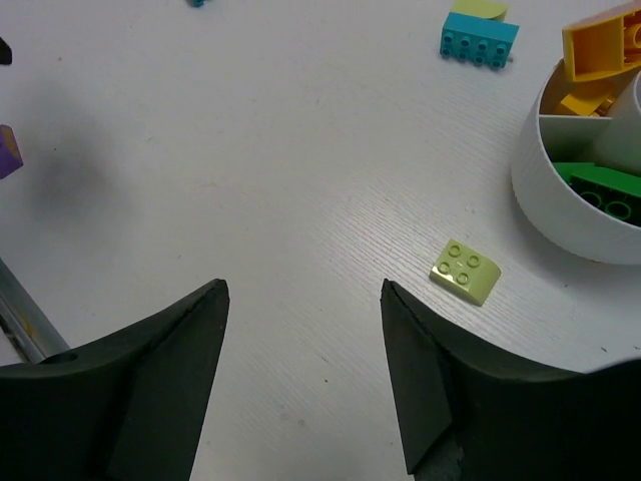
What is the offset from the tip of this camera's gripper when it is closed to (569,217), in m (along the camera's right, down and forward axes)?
(0.167, -0.035, 0.102)

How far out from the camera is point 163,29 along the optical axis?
473mm

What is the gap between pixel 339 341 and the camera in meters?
0.33

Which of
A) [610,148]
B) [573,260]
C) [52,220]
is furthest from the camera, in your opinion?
[52,220]

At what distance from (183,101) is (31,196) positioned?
20.4 centimetres

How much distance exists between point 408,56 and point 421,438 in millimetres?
386

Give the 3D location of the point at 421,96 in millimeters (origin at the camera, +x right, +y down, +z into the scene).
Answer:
(97, -144, 377)

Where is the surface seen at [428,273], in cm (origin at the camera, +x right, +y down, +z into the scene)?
(9.0, 2.2, 32.8)

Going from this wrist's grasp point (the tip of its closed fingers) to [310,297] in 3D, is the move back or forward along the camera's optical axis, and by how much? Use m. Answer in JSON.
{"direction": "forward", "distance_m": 0.192}

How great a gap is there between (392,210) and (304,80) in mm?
173

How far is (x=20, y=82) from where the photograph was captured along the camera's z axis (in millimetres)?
496

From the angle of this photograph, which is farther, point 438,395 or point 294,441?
point 294,441

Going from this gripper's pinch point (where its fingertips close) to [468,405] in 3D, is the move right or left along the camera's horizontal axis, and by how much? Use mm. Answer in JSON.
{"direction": "right", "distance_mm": 31}

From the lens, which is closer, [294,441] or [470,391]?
[470,391]

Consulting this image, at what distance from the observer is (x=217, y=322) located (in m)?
0.14

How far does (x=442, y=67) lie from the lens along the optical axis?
38.2cm

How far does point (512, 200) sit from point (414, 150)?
9.6 cm

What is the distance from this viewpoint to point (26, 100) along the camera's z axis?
485 millimetres

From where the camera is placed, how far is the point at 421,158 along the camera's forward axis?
35.9cm

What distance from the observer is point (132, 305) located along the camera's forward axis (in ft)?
1.23

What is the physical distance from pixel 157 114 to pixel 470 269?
0.36 metres

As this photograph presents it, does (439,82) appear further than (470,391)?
Yes

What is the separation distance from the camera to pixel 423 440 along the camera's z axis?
3.67 inches

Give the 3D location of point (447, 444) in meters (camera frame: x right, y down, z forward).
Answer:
(0.025, 0.039, 0.077)

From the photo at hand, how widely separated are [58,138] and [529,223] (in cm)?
51.0

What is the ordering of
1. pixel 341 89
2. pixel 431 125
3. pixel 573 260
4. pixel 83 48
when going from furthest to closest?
1. pixel 83 48
2. pixel 341 89
3. pixel 431 125
4. pixel 573 260

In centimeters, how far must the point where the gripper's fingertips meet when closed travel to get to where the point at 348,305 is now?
18.9
